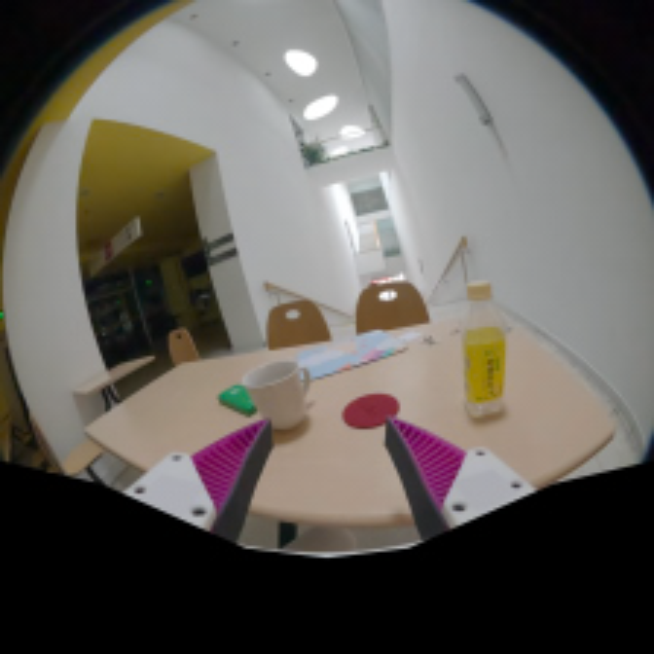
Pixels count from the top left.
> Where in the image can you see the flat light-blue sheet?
x=351, y=363
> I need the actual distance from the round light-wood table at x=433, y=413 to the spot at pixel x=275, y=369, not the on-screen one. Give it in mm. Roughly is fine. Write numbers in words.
Two hundred sixty-one millimetres.
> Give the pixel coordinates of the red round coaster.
x=372, y=413
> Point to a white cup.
x=278, y=392
